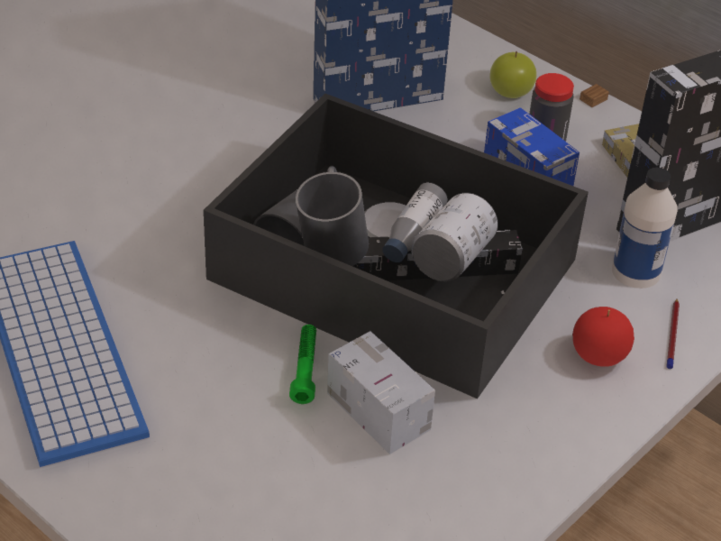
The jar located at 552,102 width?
about 0.06 metres

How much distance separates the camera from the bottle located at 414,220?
about 1.84 metres

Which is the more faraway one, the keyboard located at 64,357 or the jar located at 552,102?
the jar

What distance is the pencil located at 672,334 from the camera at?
about 1.82 metres

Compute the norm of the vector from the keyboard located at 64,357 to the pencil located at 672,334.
about 0.77 metres

